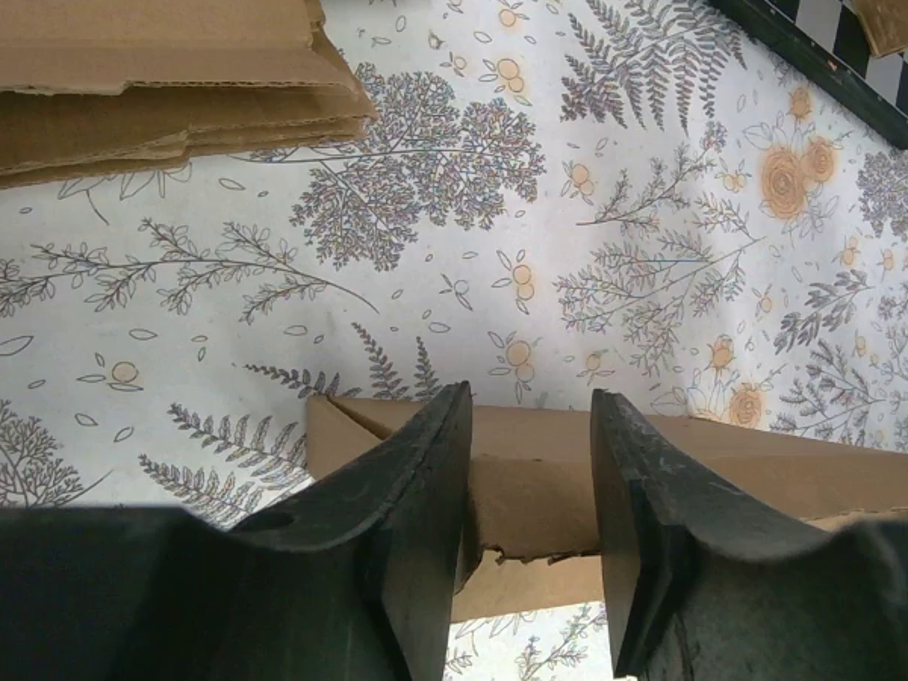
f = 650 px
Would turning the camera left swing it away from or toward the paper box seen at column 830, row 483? Away from.
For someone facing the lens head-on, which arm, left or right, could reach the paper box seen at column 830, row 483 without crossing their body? Left.
